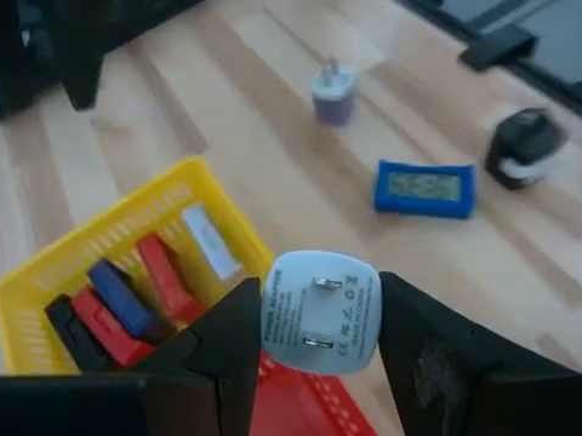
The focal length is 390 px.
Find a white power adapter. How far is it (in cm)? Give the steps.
Position in the image: (321, 302)
Edge pixels: (312, 372), (329, 252)
Size in pixels = √((329 - 312)² + (372 - 252)²) = 121 px
Real size ≈ 2.9 cm
Depth = focal length · real size / size in pixels = 390 · 2.9 / 121 = 9.3 cm
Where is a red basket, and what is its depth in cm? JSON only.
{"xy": [304, 405], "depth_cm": 22.0}
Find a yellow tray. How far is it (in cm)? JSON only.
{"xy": [52, 276], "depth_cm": 25.4}
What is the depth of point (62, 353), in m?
0.24
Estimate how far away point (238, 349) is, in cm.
7.1
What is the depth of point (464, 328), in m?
0.07
